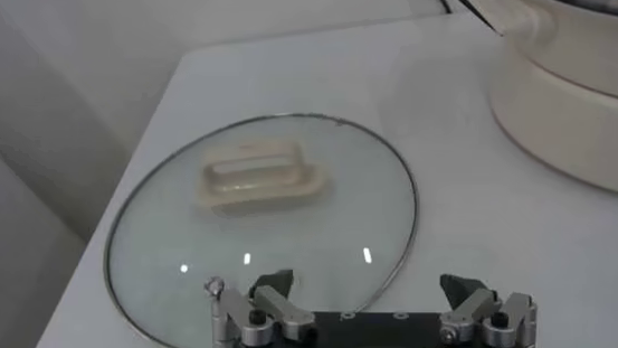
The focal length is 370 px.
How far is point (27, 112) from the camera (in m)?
0.66
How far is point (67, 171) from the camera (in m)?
0.76
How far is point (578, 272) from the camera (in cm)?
27.7
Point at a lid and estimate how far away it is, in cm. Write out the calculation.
Location: (285, 194)
Opposite edges: (105, 276), (413, 180)
Span in pixels = √((413 − 105)² + (276 − 180)²) = 323 px
Physical span ≈ 28.2 cm
Distance = focal length × physical span / span in pixels = 370 × 28.2 / 323 = 32.3 cm
